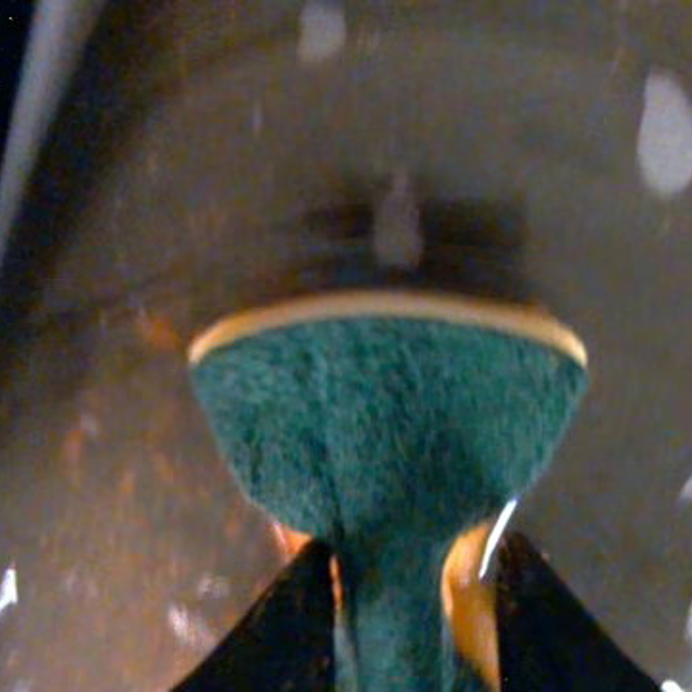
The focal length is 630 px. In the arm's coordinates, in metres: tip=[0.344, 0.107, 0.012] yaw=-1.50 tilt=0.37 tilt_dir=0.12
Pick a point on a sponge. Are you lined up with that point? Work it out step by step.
Sponge: pixel (385, 412)
Going straight down, the gripper lands at: (416, 567)
Offset right in the picture: about -0.004 m
Offset up in the picture: about 0.025 m
Picture right, in the arm's axes = (cos(yaw), sin(yaw)) = (cos(-1.50), sin(-1.50)) = (0.071, -0.997)
Picture up, in the arm's axes = (-sin(yaw), cos(yaw)) = (0.997, 0.071)
Move = offset right * picture right + offset up * picture up = -0.004 * (0.071, -0.997) + 0.025 * (0.997, 0.071) = (0.025, 0.006) m
New position = tip + move = (0.344, 0.107) + (0.025, 0.006) = (0.369, 0.113) m
Length of the move = sqrt(0.025^2 + 0.006^2) = 0.026 m
Lined up (within 0.02 m)? 0.026 >= 0.02, so no
